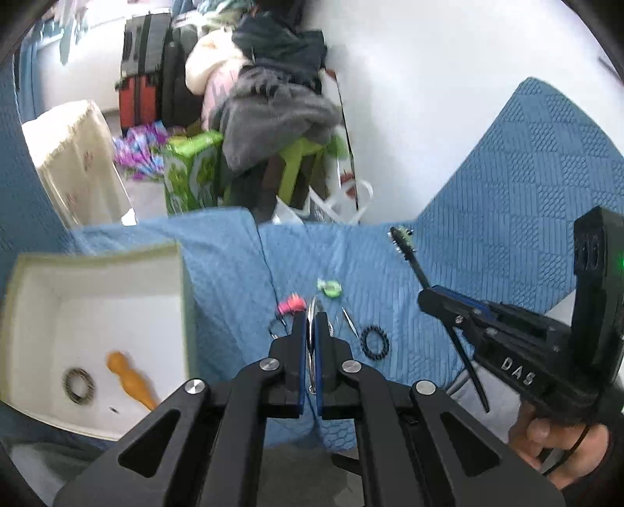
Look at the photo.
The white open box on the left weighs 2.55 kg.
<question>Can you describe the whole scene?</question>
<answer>A black gripper reaches over a bed or similar surface covered in blue quilted fabric, with a white box and several small items on it. A person's hand holds another black gripper on the right. Behind the fabric are suitcases, a pile of clothes and bags against a white wall.</answer>
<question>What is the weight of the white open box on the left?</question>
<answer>2.55 kg</answer>
<question>Please report the distance between the lens and the green stool at (300, 164). (in inches)</question>
<answer>26.8 inches</answer>
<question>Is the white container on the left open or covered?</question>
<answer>It is open at the top, with no lid on it.</answer>
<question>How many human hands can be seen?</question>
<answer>One human hand can be seen.</answer>
